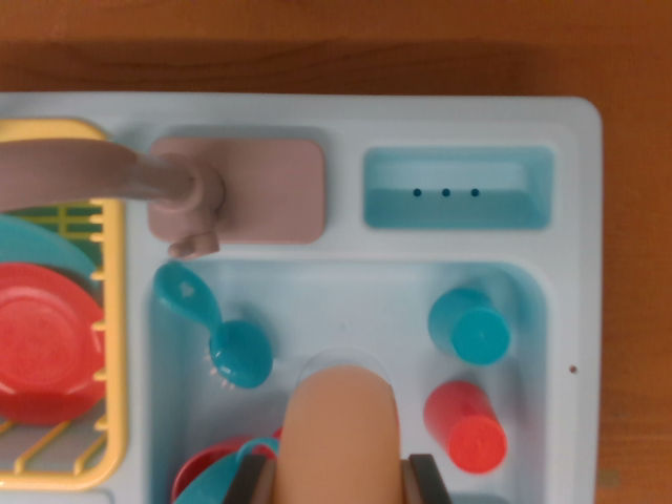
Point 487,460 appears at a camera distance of 32.7 centimeters.
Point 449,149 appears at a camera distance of 32.4 centimeters.
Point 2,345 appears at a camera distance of 36.7 centimeters.
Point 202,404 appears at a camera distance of 38.3 centimeters.
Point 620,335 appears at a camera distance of 41.8 centimeters.
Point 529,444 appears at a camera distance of 34.8 centimeters.
